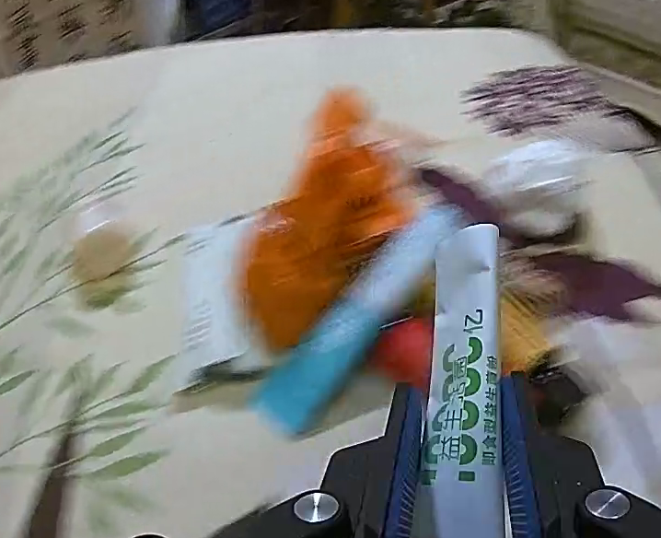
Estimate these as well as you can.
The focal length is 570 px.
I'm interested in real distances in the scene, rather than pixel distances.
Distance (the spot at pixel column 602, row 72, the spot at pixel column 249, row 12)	1.021 metres
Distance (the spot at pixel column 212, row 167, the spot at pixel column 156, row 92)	0.117 metres
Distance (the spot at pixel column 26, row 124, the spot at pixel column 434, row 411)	0.363 metres
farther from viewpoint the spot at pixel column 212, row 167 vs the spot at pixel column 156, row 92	the spot at pixel column 156, row 92
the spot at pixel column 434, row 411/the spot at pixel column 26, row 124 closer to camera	the spot at pixel column 434, row 411
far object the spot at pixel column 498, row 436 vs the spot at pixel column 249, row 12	the spot at pixel column 249, row 12
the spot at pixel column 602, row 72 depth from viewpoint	1.426 metres
